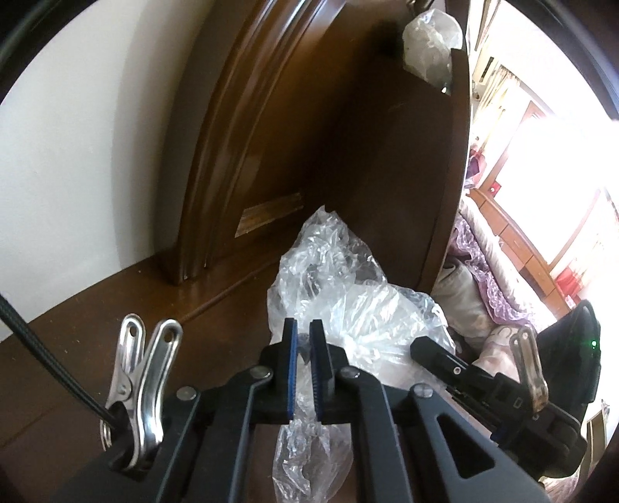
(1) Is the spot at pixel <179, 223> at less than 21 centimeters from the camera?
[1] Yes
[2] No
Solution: 1
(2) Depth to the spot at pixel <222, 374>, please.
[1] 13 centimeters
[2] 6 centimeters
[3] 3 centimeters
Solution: 1
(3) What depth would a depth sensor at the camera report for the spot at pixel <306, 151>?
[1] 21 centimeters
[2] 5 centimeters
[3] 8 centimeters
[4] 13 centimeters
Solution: 1
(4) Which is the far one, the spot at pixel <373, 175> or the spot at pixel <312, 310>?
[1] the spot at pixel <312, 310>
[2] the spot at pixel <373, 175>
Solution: 2
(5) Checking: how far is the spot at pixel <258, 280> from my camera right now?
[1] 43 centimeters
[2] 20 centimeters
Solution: 2
